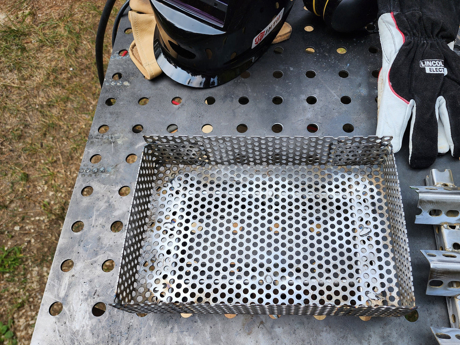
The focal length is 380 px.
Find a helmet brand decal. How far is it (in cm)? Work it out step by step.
Pixel: (268, 29)
Edge pixels: (250, 48), (284, 8)
Apparent size = sqrt((284 - 250)^2 + (48 - 8)^2) = 52 px
Real size ≈ 6.9 cm
Distance from the camera = focal length * real size / apparent size = 380 * 6.9 / 52 = 50.4 cm
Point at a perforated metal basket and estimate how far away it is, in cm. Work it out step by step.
Pixel: (266, 228)
Edge pixels: (129, 228), (404, 228)
Apparent size = 404 - 129 = 275 px
Real size ≈ 34.7 cm
Distance from the camera = focal length * real size / apparent size = 380 * 34.7 / 275 = 47.9 cm
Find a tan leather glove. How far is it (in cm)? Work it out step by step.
Pixel: (144, 44)
Edge pixels: (138, 0), (149, 79)
Apparent size = sqrt((149 - 138)^2 + (79 - 0)^2) = 80 px
Real size ≈ 11.7 cm
Distance from the camera = focal length * real size / apparent size = 380 * 11.7 / 80 = 55.6 cm
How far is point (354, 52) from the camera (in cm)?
57.5
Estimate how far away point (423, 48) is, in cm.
53.6
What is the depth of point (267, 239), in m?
0.479
